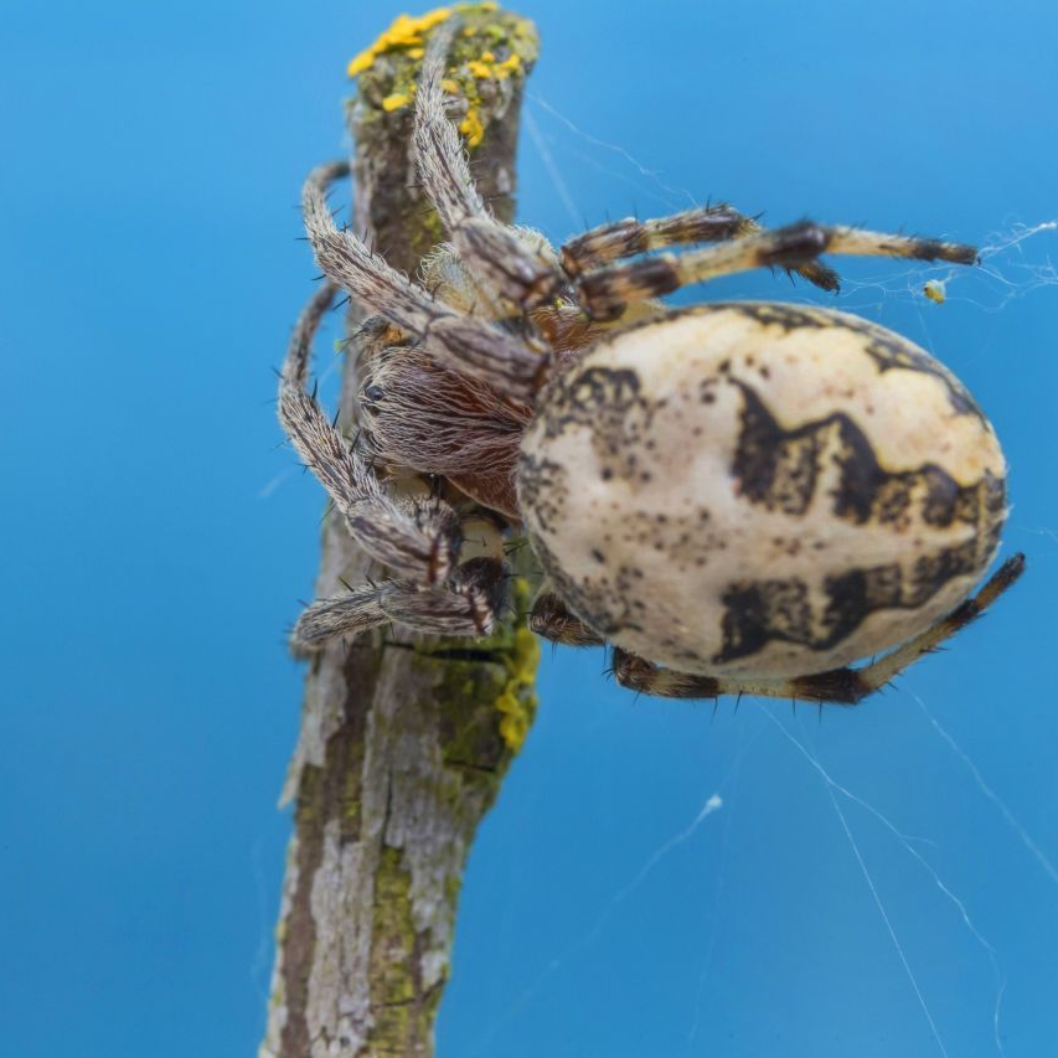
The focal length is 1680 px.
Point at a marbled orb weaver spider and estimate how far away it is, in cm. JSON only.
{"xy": [648, 443], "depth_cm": 3.3}
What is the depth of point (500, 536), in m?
0.044
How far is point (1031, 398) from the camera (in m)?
0.044
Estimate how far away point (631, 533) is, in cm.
3.3
